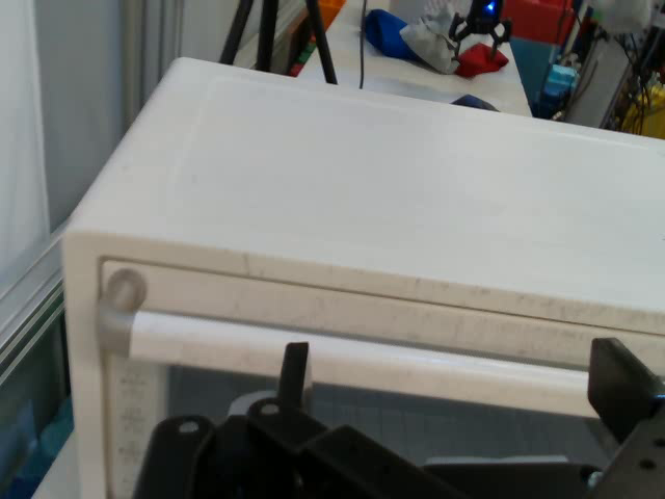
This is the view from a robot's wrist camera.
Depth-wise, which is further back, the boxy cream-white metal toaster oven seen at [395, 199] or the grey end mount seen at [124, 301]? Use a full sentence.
Of the two, the boxy cream-white metal toaster oven seen at [395, 199] and the grey end mount seen at [124, 301], the farther is the boxy cream-white metal toaster oven.

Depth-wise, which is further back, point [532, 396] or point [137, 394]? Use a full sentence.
Of the two, point [532, 396] and point [137, 394], the farther is point [137, 394].

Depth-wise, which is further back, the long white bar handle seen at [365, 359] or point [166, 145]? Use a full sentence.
Of the two, the long white bar handle seen at [365, 359] and point [166, 145], the farther is point [166, 145].

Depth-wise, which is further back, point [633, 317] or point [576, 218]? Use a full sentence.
Of the two, point [633, 317] and point [576, 218], the farther is point [576, 218].

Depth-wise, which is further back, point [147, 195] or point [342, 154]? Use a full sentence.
Of the two, point [147, 195] and point [342, 154], the farther is point [342, 154].

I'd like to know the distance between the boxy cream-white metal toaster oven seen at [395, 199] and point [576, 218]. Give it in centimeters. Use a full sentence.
Measured point to point, the boxy cream-white metal toaster oven seen at [395, 199] and point [576, 218] are 13.8 cm apart.

